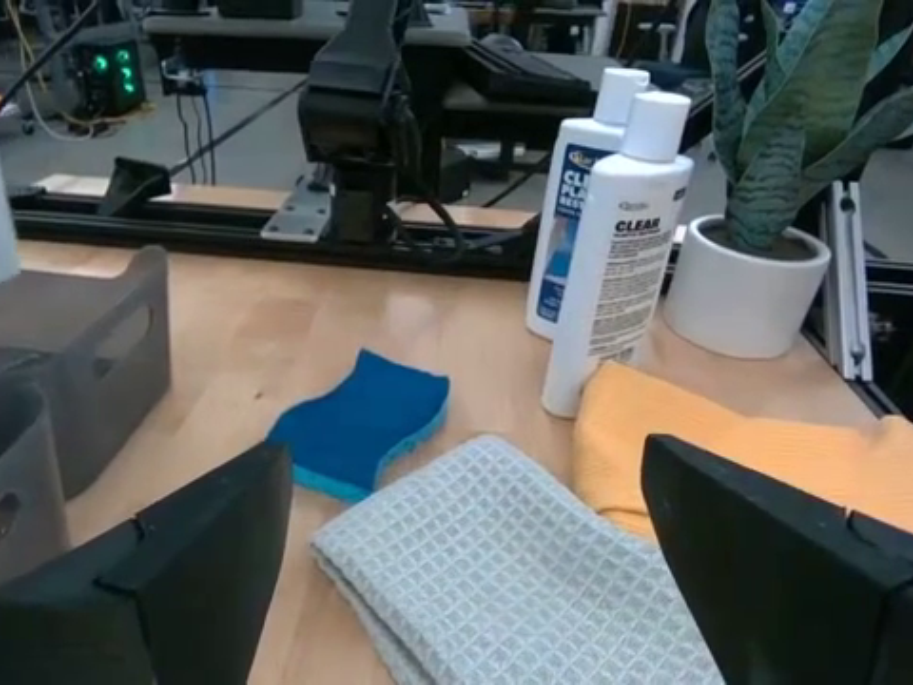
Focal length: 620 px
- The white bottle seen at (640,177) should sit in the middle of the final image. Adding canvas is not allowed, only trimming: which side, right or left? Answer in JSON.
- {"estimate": "left"}
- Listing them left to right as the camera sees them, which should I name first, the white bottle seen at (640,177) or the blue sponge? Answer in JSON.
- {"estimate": "the blue sponge"}
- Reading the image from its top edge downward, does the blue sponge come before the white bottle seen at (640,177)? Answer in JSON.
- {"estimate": "no"}
